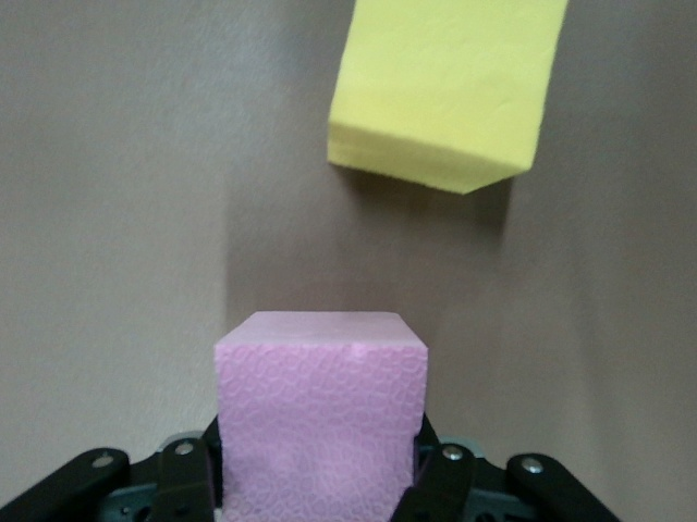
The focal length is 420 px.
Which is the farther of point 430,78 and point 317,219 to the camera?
point 317,219

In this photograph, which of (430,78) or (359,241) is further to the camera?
(359,241)

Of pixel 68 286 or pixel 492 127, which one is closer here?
pixel 492 127

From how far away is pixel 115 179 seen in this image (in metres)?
0.17

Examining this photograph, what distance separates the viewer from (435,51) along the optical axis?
0.381 ft

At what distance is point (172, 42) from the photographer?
166 mm

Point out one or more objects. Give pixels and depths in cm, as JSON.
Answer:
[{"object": "pink block", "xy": [320, 418], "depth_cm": 11.7}, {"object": "yellow block", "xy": [445, 87], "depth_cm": 11.7}]

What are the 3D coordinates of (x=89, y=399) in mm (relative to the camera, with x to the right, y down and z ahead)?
(-109, 56, 175)

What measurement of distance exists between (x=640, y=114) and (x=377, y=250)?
5.03 inches

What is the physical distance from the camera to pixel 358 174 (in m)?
0.17

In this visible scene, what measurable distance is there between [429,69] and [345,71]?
0.02 metres

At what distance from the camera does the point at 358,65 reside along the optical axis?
0.377ft

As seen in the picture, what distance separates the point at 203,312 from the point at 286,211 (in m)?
0.06

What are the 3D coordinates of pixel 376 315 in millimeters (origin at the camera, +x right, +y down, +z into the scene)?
(10, 20, 169)

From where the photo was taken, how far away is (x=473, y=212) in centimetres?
17.9

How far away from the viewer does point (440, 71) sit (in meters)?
0.12

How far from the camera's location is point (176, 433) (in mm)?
178

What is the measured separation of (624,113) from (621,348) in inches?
4.04
